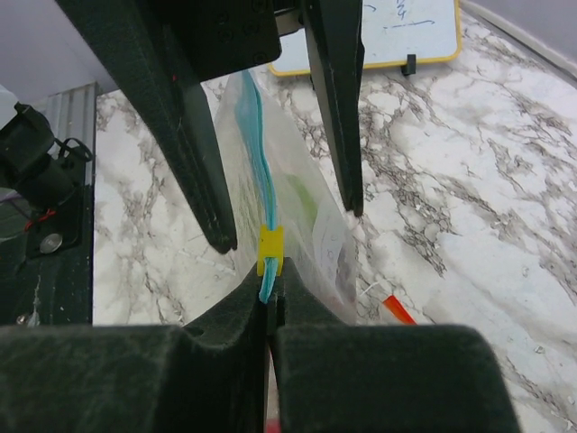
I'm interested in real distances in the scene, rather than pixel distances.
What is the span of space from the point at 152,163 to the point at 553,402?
1.784 feet

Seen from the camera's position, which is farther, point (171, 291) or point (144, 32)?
point (171, 291)

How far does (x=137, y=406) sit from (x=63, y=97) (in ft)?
2.649

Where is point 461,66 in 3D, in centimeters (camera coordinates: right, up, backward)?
(27.5, 24.4, -56.6)

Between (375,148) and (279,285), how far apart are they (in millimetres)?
416

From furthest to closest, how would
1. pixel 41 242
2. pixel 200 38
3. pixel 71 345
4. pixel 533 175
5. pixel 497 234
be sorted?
pixel 41 242, pixel 533 175, pixel 497 234, pixel 200 38, pixel 71 345

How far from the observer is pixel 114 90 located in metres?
0.705

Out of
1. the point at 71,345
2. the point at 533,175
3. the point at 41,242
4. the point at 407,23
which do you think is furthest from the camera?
the point at 407,23

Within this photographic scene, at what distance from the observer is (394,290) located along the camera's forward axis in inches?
14.51

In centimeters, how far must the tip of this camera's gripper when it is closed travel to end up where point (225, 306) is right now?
5.9

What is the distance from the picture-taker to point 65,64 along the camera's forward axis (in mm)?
647

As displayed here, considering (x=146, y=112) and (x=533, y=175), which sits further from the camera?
(x=533, y=175)

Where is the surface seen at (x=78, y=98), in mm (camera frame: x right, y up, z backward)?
(-401, 226, -666)

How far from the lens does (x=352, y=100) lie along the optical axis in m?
0.100

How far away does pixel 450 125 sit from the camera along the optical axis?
0.493 m

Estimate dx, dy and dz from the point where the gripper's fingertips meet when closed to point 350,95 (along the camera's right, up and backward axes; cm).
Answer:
(2.4, 5.3, 4.9)

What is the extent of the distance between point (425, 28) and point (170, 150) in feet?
1.894

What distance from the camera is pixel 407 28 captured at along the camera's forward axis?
549mm

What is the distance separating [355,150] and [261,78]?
56.7 cm

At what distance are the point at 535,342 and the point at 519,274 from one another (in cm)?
6.8

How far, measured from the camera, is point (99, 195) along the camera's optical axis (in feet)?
1.671

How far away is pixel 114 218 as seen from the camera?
1.576ft

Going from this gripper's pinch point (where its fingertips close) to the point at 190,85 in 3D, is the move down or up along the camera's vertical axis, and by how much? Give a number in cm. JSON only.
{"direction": "up", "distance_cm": 6.3}

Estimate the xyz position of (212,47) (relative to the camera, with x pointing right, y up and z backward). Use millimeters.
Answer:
(-31, 67, -139)

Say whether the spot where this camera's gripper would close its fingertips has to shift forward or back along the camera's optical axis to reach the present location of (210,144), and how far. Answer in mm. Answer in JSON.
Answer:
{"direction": "back", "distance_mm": 26}

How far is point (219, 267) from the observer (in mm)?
414

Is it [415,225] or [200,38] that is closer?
[200,38]
